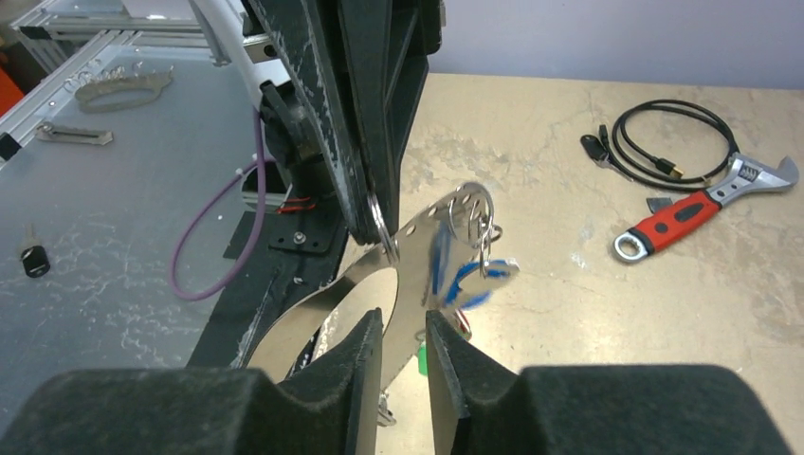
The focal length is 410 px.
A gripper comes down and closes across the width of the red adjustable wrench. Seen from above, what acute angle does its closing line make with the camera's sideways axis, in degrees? 71
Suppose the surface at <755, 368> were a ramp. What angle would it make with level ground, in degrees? 0
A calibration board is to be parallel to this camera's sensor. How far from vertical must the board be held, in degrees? 53
